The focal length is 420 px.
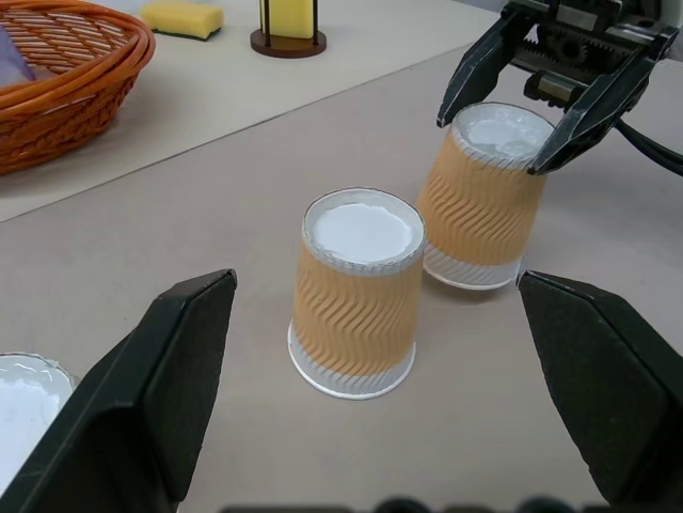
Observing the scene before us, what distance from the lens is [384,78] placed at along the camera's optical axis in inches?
19.53

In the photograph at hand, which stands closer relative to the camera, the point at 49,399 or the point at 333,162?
the point at 49,399

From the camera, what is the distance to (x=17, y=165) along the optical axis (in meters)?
0.32

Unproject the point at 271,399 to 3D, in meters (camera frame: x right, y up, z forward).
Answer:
(-0.034, -0.069, 0.206)

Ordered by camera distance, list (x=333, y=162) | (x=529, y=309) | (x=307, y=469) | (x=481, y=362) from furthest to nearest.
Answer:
(x=333, y=162), (x=481, y=362), (x=307, y=469), (x=529, y=309)

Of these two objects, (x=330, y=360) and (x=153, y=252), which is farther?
(x=153, y=252)

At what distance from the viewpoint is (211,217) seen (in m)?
0.30

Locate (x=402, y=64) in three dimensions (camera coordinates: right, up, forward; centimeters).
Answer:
(7.6, 24.4, 53.1)

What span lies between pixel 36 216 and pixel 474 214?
0.29m

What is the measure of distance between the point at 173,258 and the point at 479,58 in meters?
0.21

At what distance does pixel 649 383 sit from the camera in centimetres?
6.2

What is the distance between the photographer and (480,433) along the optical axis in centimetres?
19.9

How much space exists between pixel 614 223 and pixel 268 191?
0.853 ft

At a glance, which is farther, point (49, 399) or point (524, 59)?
point (524, 59)

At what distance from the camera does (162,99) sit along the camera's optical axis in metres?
0.42

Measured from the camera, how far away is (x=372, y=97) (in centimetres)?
45.4

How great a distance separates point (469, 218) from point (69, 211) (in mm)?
268

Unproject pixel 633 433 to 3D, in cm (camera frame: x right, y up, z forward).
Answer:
(4.5, -2.7, 6.5)

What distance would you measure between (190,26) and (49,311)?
454 millimetres

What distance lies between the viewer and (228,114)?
407mm

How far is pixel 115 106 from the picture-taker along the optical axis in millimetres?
351

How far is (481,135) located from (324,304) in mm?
119

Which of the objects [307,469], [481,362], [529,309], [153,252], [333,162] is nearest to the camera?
[529,309]
